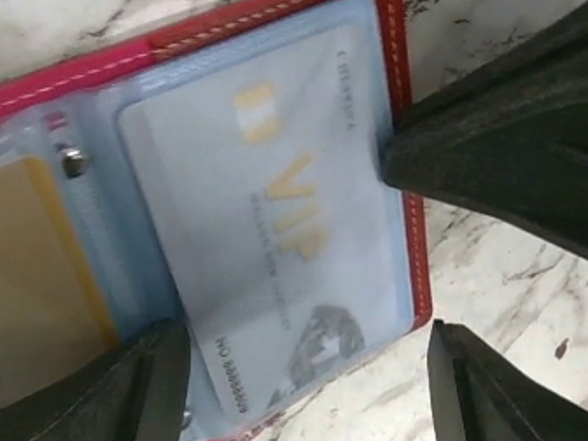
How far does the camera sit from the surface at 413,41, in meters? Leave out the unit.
0.164
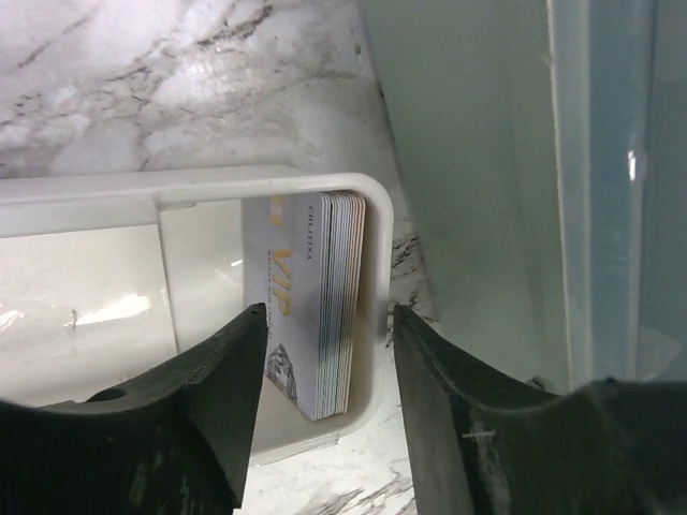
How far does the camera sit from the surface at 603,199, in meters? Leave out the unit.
0.086
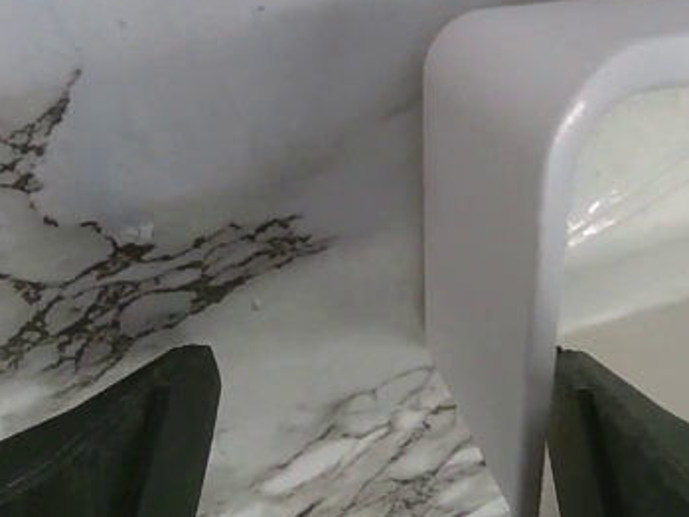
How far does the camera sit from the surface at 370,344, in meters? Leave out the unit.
0.180
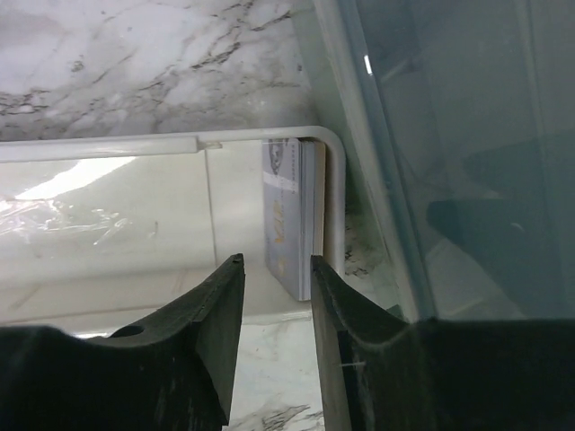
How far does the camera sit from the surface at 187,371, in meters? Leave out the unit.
0.069
